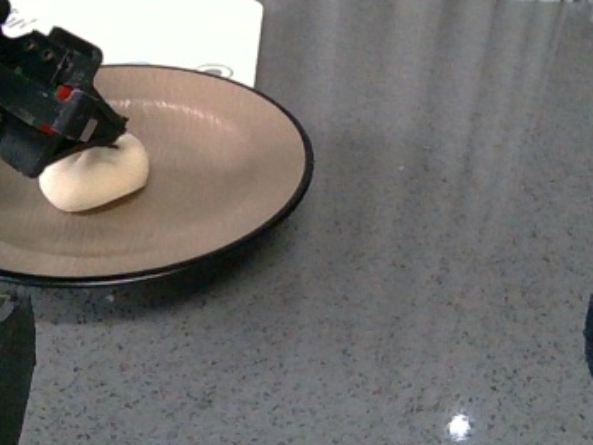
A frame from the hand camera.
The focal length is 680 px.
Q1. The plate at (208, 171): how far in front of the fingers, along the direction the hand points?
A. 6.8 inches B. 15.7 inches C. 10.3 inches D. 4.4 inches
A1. C. 10.3 inches

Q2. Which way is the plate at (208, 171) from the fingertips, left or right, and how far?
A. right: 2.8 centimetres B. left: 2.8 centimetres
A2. B. left: 2.8 centimetres

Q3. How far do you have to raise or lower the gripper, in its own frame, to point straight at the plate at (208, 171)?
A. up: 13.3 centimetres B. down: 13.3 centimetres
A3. B. down: 13.3 centimetres

